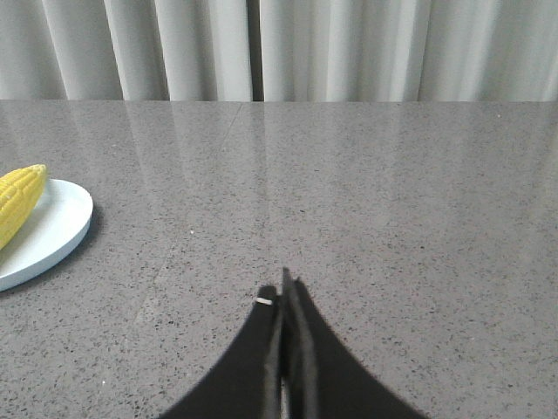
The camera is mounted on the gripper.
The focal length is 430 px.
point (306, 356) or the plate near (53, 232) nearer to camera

point (306, 356)

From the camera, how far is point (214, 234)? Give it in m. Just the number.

0.423

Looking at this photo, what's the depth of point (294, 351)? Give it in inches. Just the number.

3.2

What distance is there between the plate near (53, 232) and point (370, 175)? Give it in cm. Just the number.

35.1

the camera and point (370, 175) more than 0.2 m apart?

Yes

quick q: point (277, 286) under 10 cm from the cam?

No

